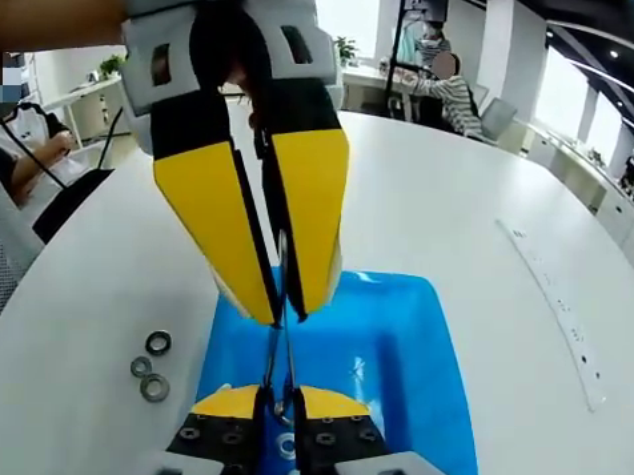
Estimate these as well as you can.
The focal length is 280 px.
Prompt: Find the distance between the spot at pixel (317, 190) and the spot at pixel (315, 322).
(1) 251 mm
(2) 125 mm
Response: 2

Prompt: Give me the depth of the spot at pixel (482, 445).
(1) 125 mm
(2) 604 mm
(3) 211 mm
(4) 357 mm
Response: 1

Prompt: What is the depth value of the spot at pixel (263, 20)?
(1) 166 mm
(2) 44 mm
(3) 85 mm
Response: 3

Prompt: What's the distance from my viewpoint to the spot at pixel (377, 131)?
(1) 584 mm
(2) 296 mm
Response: 1

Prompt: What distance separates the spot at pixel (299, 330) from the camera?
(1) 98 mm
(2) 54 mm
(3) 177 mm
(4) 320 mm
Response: 3

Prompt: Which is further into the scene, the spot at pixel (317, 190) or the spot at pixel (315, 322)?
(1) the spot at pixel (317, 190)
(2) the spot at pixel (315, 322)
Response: 2

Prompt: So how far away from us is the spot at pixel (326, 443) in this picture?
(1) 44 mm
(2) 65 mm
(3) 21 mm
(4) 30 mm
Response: 2

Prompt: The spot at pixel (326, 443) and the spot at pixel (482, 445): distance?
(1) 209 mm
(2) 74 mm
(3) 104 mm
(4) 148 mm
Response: 4

